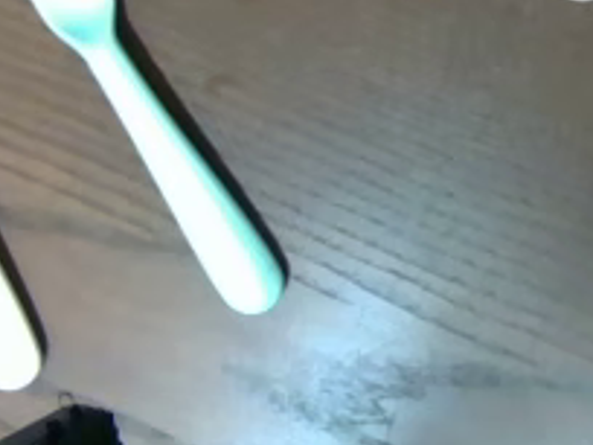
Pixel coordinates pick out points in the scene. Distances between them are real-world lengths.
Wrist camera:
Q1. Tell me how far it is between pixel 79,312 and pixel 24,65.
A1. 3.4 inches.

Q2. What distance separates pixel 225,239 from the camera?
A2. 13.4 inches.

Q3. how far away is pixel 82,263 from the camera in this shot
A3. 14.2 inches.

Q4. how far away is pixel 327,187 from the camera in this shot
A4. 13.1 inches.

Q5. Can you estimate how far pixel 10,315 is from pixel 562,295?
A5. 7.5 inches.

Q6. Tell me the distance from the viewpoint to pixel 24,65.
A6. 13.8 inches.

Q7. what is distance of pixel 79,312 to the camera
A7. 14.3 inches.

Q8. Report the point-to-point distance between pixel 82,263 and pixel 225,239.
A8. 2.1 inches.

